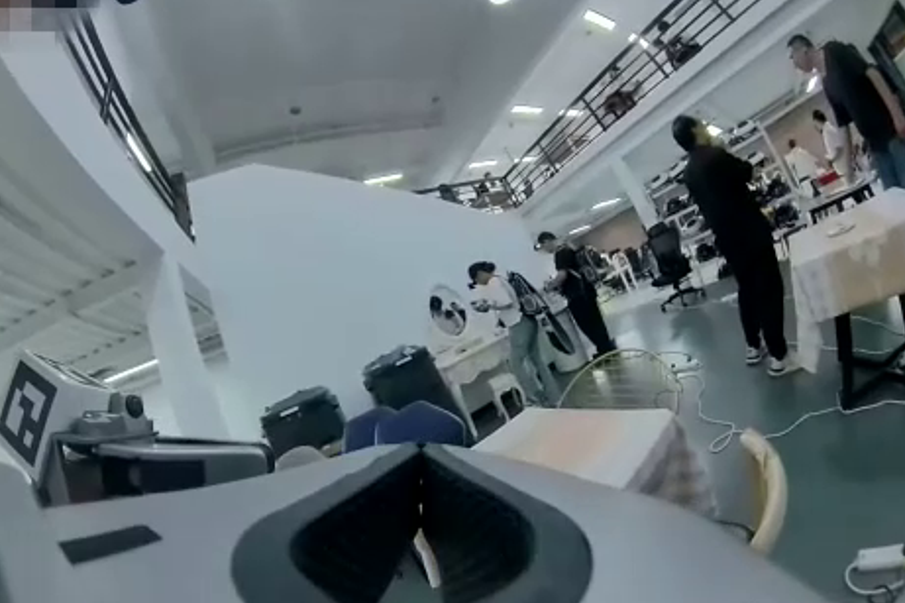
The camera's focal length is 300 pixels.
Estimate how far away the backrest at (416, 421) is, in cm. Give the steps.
Actual size: about 38.4 cm
Edges: (382, 421), (462, 423)
Size in the image = sqrt((462 - 382)^2 + (423 - 421)^2) = 80 px
Distance = focal length * actual size / size in the image = 300 * 38.4 / 80 = 144.0 cm
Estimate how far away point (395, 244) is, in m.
3.16
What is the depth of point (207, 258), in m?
2.31
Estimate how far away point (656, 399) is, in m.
1.70
